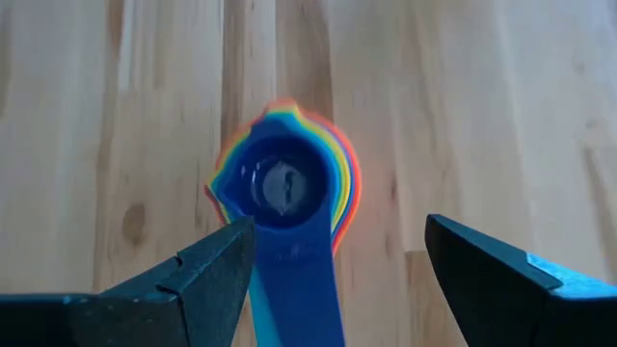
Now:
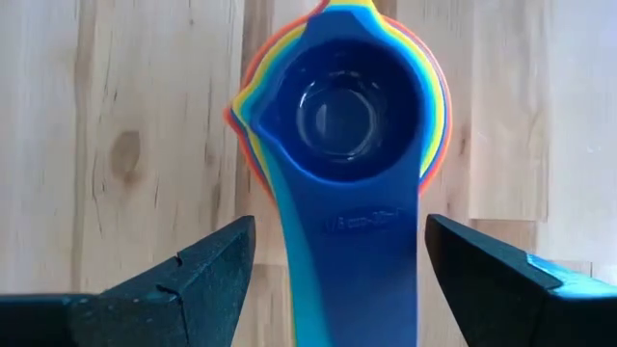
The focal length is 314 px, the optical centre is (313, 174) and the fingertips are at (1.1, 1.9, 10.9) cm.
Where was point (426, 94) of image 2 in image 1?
[332, 168]
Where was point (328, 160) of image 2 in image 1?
[270, 215]
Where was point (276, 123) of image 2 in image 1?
[235, 193]
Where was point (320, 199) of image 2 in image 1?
[265, 242]
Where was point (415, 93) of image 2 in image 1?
[324, 168]
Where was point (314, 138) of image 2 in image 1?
[262, 201]
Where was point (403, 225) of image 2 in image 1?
[323, 257]
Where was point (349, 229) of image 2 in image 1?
[287, 261]
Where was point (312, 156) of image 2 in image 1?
[260, 214]
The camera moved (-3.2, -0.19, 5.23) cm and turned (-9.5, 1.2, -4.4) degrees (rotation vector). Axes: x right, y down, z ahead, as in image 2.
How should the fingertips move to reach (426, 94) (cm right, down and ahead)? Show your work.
Same point in image 1: (332, 168)
Lens distortion: small
With the camera's turn undone = (332, 168) rotated by (9.5, -1.2, 4.4) degrees = (328, 117)
Parallax in x = 328 - 426 = -98 px
Pixels from centre = 328 - 313 = 15 px
Depth = (focal length * move right - pixels from centre * move ahead) / parallax = (314 * (-3.2) - 15 * 5.23) / (-98) = (-1004.8 - 78.45) / (-98) = -1083.25 / (-98) = 11.1 cm
Right of the camera = (x - centre x) * depth / focal length = (426 - 313) * 11.1 / 314 = 4.0 cm
Down from the camera = (y - centre y) * depth / focal length = (94 - 174) * 11.1 / 314 = -2.8 cm
Offset = (right, down, depth) - fingertips = (4.0, -2.8, 11.1) - (1.1, 1.9, 10.9) = (2.9, -4.7, 0.2) cm
Between the fingers? no
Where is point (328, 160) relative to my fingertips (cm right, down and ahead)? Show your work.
Same point in image 1: (270, 215)
Lens distortion: small
With the camera's turn undone = (270, 215) rotated by (9.5, -1.2, 4.4) degrees = (263, 159)
Parallax in x = 263 - 328 = -65 px
Pixels from centre = 263 - 313 = -50 px
Depth = (focal length * move right - pixels from centre * move ahead) / parallax = (314 * (-3.2) - (-50) * 5.23) / (-65) = (-1004.8 - (-261.5)) / (-65) = -743.3 / (-65) = 11.4 cm
Right of the camera = (x - centre x) * depth / focal length = (328 - 313) * 11.4 / 314 = 0.5 cm
Down from the camera = (y - centre y) * depth / focal length = (160 - 174) * 11.4 / 314 = -0.5 cm
Offset = (right, down, depth) - fingertips = (0.5, -0.5, 11.4) - (1.1, 1.9, 10.9) = (-0.6, -2.4, 0.5) cm
Between the fingers? no
